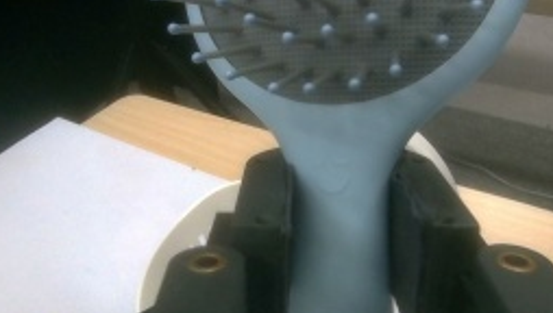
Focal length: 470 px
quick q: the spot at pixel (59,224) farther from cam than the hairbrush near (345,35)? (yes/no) Yes
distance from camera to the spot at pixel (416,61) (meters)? Its depth is about 0.085 m.
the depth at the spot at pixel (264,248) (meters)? 0.075 m from the camera.
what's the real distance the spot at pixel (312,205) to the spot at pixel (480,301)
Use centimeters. Around 3.5 cm.
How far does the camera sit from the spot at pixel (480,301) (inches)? About 2.6 in.
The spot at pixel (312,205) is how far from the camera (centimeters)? Maybe 9.2 cm.
